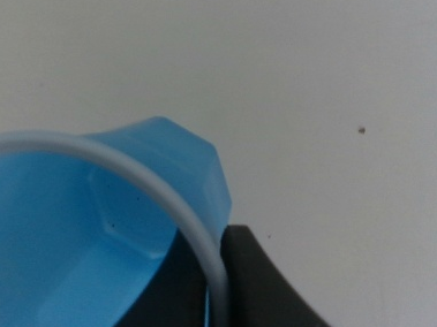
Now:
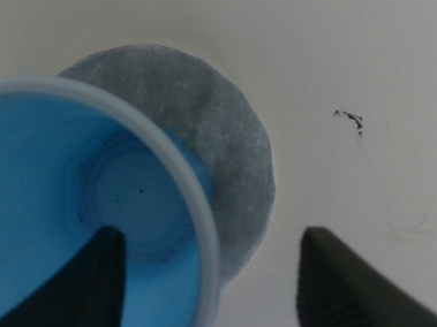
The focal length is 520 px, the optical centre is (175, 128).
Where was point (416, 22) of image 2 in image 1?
out of view
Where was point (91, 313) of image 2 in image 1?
on the gripper
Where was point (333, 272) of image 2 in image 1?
on the gripper
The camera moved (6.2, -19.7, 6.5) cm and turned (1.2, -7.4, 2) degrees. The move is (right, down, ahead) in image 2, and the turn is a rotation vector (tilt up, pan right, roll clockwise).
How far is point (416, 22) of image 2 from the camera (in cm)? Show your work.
Same point in image 1: out of view, so can't triangulate
Depth ≈ 15.6 cm
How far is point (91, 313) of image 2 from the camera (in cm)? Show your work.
Same point in image 1: it moves with the camera, so can't triangulate
Depth ≈ 8.6 cm
